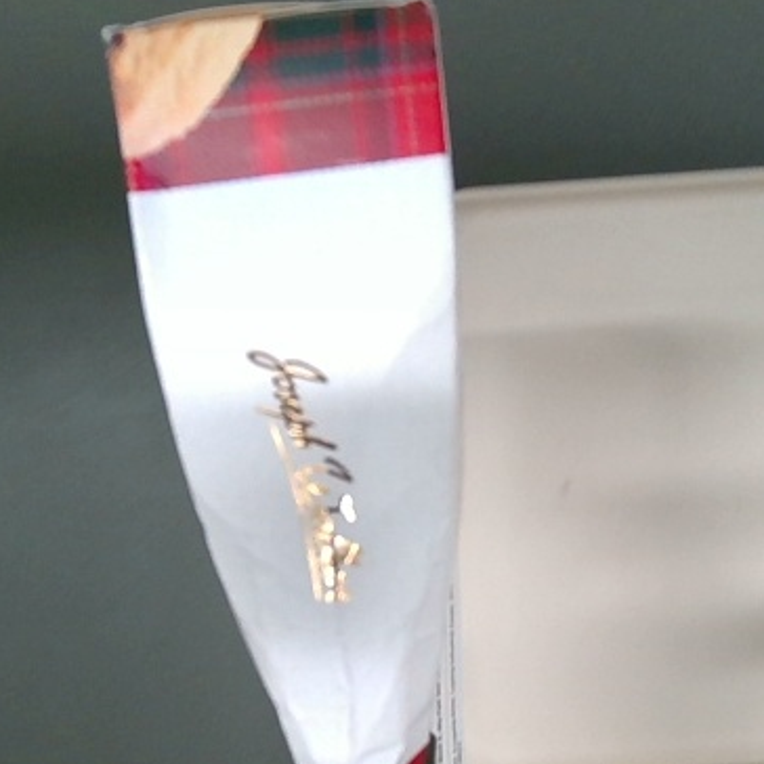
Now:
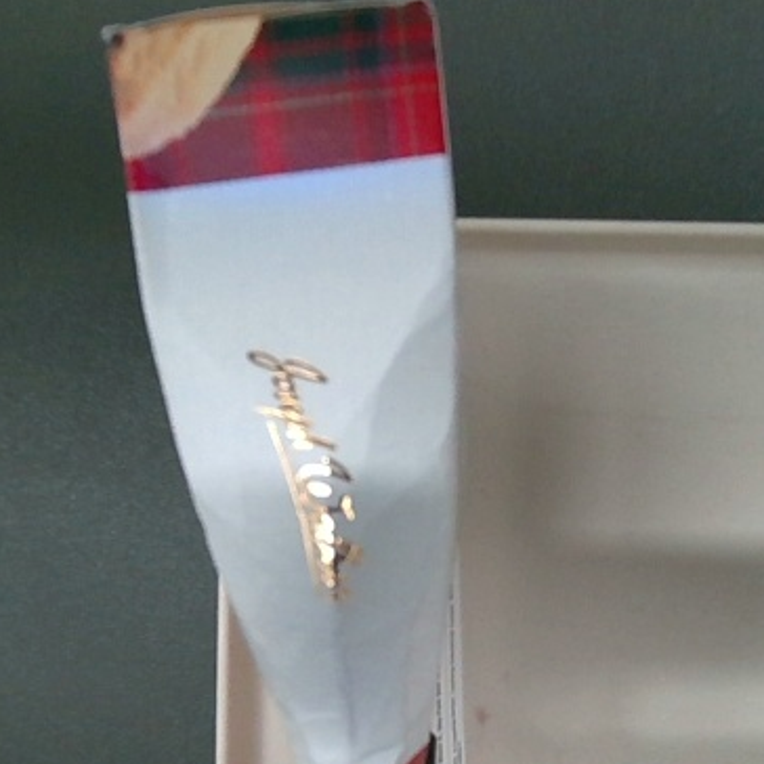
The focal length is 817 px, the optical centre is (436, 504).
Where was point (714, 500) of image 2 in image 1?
[689, 346]
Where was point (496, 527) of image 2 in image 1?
[560, 375]
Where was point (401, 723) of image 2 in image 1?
moved
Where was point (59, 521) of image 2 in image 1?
hidden
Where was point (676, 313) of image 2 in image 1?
[658, 233]
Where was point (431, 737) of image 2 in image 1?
on the gripper
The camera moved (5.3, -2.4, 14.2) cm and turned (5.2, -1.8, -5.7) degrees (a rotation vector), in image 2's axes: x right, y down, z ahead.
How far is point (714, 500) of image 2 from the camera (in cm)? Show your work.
Match in image 1: (689, 346)
Lens distortion: small
Without the rotation = (689, 346) rotated by (-5.2, 1.8, 5.7) degrees = (725, 447)
Shift in y = 447 - 500 = -53 px
Pixels from centre = 447 - 504 = -57 px
Depth = (focal length × move down - pixels from centre × move ahead) / shift = (817 × (-2.4) - (-57) × 14.2) / (-53) = (-1960.8 - (-809.4)) / (-53) = -1151.4 / (-53) = 21.7 cm
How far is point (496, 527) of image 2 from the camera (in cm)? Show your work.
Match in image 1: (560, 375)
Lens distortion: small
Without the rotation = (560, 375) rotated by (-5.2, 1.8, 5.7) degrees = (594, 464)
Shift in x = 594 - 496 = 98 px
Pixels from centre = 594 - 436 = 158 px
Depth = (focal length × move right - pixels from centre × move ahead) / shift = (817 × 5.3 - 158 × 14.2) / 98 = (4330.1 - 2243.6) / 98 = 2086.5 / 98 = 21.3 cm
